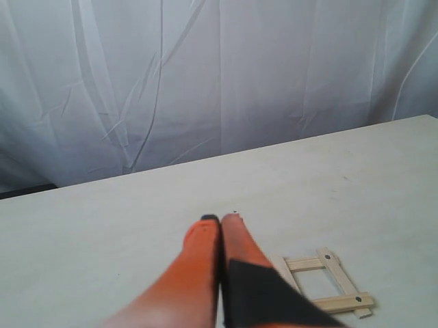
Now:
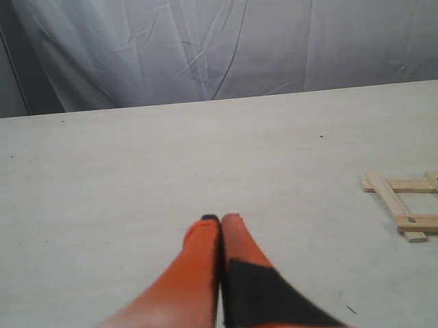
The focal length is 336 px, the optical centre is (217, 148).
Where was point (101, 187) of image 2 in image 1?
[23, 306]
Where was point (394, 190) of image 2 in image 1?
[291, 271]
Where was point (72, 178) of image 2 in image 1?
out of view
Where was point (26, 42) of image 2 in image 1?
out of view
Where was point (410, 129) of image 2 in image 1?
[306, 195]
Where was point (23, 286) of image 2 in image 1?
out of view
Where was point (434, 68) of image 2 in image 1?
[328, 117]
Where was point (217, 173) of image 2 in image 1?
[140, 270]
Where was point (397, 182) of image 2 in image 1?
[294, 262]
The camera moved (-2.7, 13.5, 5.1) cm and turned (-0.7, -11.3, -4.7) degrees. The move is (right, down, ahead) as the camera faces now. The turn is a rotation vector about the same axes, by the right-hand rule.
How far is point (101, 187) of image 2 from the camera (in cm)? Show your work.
In image 1: (23, 306)
Lens distortion: small
Corrected for the turn = (23, 306) rotated by (0.7, 11.3, 4.7) degrees = (93, 275)
Parallax in y = 275 - 187 = 88 px
Pixels from centre = 275 - 148 = 127 px
Depth = (focal length × move down - pixels from centre × move ahead) / parallax = (336 × 13.5 - 127 × 5.1) / 88 = (4536 - 647.7) / 88 = 3888.3 / 88 = 44.2 cm
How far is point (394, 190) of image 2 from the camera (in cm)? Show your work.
In image 1: (291, 271)
Lens distortion: small
Corrected for the turn = (291, 271) rotated by (0.7, 11.3, 4.7) degrees = (353, 283)
Parallax in y = 283 - 190 = 93 px
Pixels from centre = 283 - 148 = 135 px
Depth = (focal length × move down - pixels from centre × move ahead) / parallax = (336 × 13.5 - 135 × 5.1) / 93 = (4536 - 688.5) / 93 = 3847.5 / 93 = 41.4 cm
